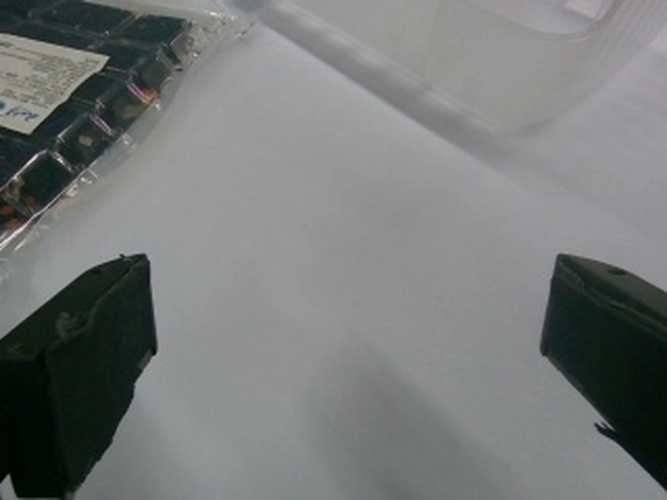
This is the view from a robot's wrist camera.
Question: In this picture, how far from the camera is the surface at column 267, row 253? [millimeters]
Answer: Somewhere near 175 millimeters.

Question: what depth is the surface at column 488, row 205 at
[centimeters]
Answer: It's 19.1 centimeters away.

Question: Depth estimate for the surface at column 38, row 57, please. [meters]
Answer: 0.216 meters, roughly.

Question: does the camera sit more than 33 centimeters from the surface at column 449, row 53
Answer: nope

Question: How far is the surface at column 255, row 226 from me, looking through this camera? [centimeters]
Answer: Its depth is about 18.3 centimeters.

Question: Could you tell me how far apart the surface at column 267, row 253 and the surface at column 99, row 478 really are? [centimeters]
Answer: 9.2 centimeters or so.

